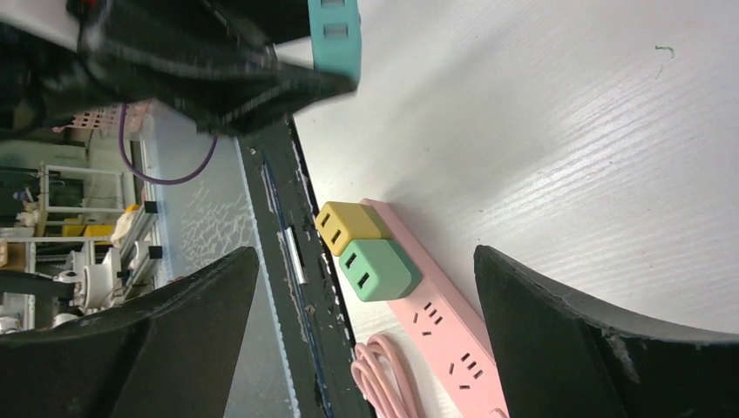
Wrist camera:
(1) How much more forward travel do the fingers need to be level with the pink power strip at pixel 439,320?
A) 40 mm B) 25 mm
Solution: B
(2) How far do I need to slide sideways to line up with the pink power strip at pixel 439,320?
A) 52 mm to the right B) 52 mm to the left
Solution: A
